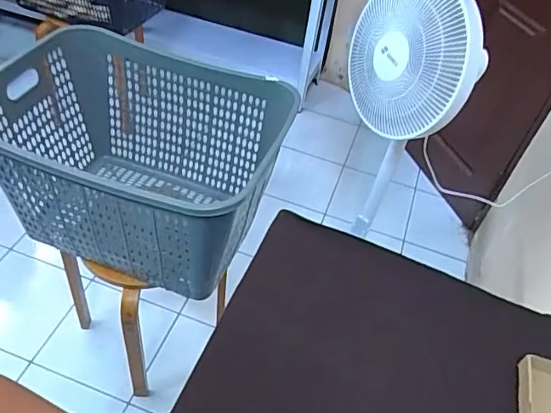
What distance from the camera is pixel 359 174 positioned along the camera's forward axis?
2.061 meters

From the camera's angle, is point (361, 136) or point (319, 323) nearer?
point (319, 323)

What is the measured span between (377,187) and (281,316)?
36.50 inches

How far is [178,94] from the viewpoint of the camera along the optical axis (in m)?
1.186

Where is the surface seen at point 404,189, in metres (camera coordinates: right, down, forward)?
(0.507, -0.067, 2.007)

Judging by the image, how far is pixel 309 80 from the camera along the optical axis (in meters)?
2.485

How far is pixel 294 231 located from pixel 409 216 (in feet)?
4.143

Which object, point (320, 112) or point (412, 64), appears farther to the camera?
point (320, 112)

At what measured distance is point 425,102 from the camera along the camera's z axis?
1.049m

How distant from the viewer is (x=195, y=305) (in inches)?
60.52

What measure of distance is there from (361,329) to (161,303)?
1.005 m

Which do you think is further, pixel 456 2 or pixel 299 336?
pixel 456 2

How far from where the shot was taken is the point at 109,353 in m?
1.446

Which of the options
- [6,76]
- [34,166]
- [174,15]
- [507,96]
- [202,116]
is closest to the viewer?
[34,166]

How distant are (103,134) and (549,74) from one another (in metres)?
1.306

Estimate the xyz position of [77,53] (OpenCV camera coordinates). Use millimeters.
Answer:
(-444, -344, 1130)

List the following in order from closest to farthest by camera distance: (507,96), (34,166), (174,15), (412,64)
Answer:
(34,166) < (412,64) < (507,96) < (174,15)

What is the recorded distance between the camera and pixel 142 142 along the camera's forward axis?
50.96 inches

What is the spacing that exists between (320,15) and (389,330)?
1878 mm

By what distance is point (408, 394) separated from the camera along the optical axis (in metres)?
0.603

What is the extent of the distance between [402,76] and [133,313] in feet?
2.491

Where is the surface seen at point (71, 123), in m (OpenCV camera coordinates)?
(-0.491, -0.199, 1.204)

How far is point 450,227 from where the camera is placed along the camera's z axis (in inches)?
75.40
